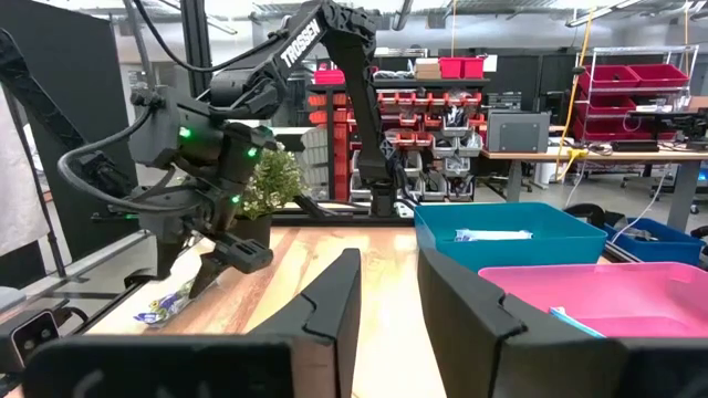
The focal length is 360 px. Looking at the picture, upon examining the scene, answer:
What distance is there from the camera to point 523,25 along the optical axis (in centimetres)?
457.7

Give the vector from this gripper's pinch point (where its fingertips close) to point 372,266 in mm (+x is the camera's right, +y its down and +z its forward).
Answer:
(18, 90, 481)

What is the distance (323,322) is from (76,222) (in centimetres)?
336.7

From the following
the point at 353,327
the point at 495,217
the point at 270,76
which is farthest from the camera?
the point at 495,217

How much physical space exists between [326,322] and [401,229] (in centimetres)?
71.5

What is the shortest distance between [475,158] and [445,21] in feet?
9.343

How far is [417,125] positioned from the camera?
2.493 meters

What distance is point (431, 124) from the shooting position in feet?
7.989

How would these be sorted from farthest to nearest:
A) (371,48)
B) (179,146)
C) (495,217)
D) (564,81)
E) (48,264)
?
(564,81), (48,264), (495,217), (371,48), (179,146)

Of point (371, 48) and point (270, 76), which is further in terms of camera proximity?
point (371, 48)

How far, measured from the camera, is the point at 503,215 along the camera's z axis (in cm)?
68.4

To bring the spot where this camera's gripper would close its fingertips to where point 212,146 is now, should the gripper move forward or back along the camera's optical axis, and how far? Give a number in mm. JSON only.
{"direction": "forward", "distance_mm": 253}

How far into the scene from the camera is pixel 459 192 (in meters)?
2.618

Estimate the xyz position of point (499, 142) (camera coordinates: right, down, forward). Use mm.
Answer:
(986, -402, 2436)

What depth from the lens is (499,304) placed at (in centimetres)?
7.0

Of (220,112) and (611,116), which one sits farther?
(611,116)

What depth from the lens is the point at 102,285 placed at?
2.409m

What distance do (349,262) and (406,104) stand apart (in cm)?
244.7

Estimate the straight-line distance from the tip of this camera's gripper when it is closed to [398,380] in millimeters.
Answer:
281

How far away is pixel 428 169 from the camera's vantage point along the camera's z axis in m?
2.599

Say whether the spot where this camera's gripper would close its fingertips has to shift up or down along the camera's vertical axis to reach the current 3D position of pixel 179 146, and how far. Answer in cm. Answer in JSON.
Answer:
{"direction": "up", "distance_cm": 6.9}

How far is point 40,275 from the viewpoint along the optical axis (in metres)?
2.369

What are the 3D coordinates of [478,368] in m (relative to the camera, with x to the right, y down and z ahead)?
(0.023, 0.032, 0.067)

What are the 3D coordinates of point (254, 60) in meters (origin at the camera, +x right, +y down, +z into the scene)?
(-0.120, -0.169, 0.430)

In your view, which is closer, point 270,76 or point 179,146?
point 179,146

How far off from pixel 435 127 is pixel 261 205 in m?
2.106

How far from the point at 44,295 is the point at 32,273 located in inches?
6.70
